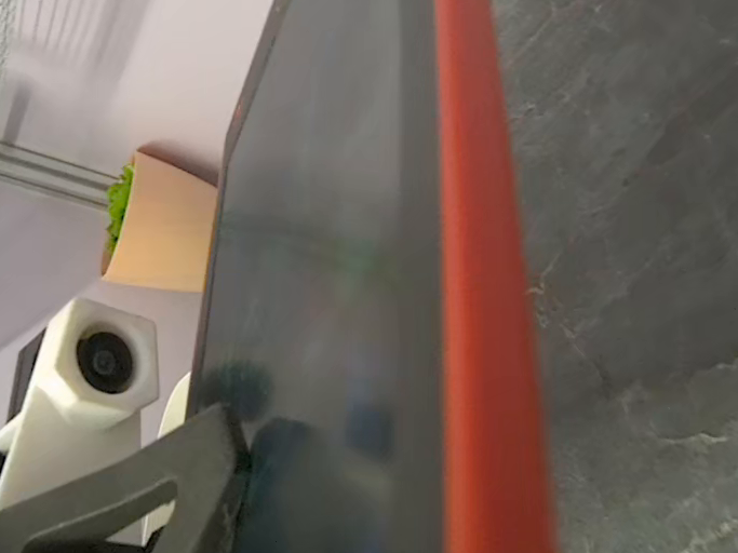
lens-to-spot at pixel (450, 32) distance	8 cm
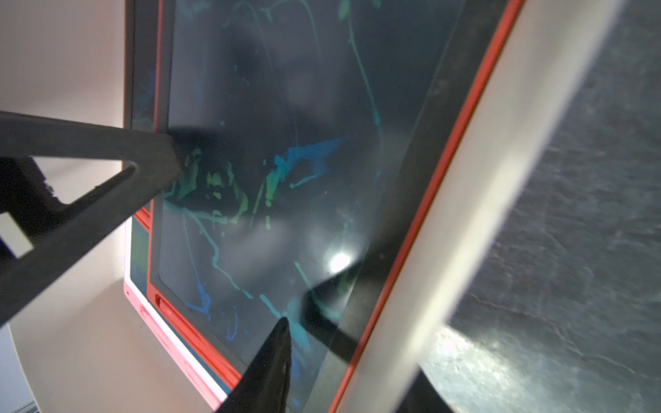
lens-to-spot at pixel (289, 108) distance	9 cm
